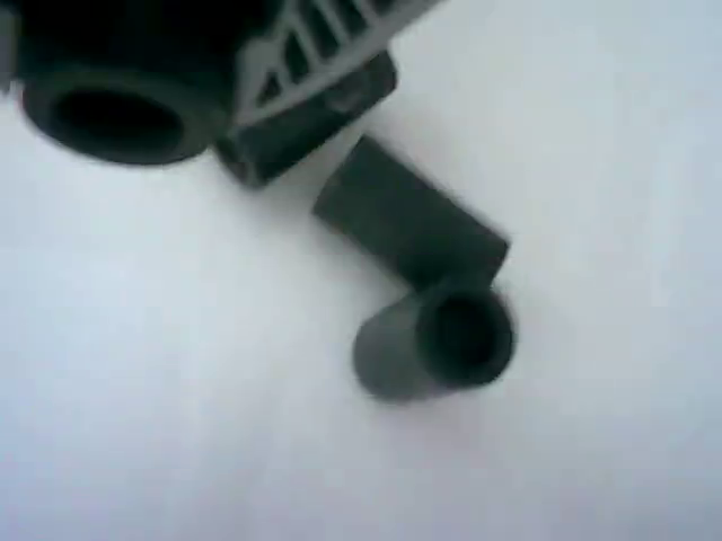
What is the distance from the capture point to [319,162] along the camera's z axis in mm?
215

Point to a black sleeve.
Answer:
(112, 112)
